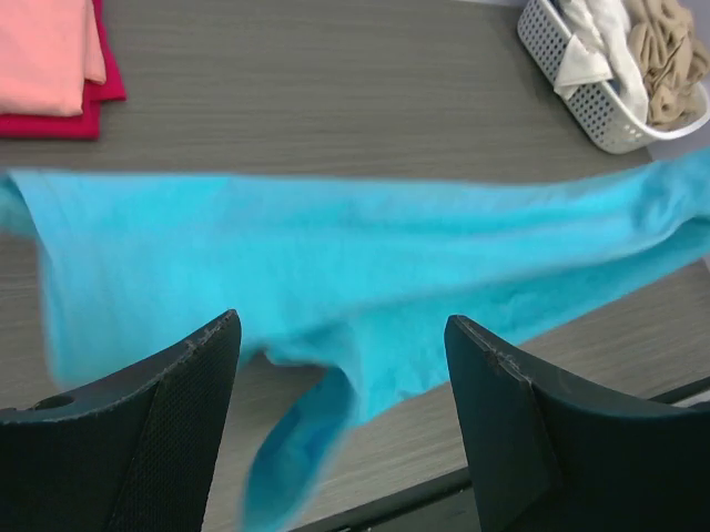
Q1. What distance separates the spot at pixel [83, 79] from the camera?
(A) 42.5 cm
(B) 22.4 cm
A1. (A) 42.5 cm

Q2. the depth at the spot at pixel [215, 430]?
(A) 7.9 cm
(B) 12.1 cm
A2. (B) 12.1 cm

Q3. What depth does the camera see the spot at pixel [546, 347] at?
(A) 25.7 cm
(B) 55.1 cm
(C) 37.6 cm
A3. (B) 55.1 cm

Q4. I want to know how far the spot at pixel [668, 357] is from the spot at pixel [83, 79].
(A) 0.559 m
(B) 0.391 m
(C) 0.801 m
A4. (C) 0.801 m

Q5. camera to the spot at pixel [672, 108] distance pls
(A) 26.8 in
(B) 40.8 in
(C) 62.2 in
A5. (A) 26.8 in

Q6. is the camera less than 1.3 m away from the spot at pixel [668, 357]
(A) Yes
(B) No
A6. (A) Yes

